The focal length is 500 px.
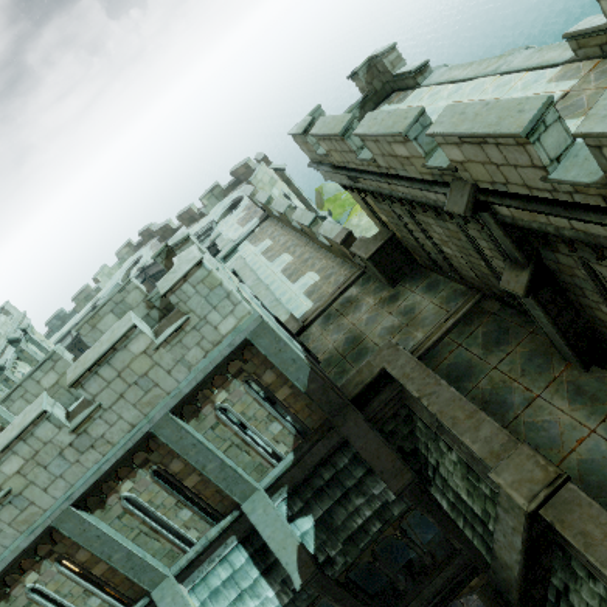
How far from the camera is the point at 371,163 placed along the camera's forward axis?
1183 cm

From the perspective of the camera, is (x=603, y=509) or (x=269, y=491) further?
(x=269, y=491)

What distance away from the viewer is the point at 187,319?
37.1ft

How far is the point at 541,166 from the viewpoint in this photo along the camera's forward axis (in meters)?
6.88

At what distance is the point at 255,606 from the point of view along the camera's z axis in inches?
534

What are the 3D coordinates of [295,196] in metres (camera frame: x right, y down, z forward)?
(-0.69, -8.29, 37.41)

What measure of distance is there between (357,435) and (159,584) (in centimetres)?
639

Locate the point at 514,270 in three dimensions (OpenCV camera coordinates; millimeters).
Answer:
(3956, -683, 9919)

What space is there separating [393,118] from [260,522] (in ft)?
33.6

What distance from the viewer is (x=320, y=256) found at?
2273 centimetres

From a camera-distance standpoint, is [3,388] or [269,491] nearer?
[269,491]

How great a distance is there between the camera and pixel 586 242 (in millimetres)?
7994

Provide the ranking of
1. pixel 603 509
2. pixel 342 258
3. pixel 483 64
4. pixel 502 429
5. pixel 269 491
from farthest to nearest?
1. pixel 342 258
2. pixel 269 491
3. pixel 483 64
4. pixel 502 429
5. pixel 603 509

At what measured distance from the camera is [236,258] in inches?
1111

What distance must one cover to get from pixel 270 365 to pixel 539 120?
826 centimetres

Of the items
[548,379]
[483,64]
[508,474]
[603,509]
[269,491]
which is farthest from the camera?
[269,491]

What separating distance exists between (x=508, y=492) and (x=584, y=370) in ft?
10.6

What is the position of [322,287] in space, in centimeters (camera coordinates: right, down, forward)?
(68, -73, 2065)

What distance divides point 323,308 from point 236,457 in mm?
7098

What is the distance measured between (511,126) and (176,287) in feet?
24.3

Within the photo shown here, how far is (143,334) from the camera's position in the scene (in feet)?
36.6

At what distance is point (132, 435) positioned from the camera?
1182 cm
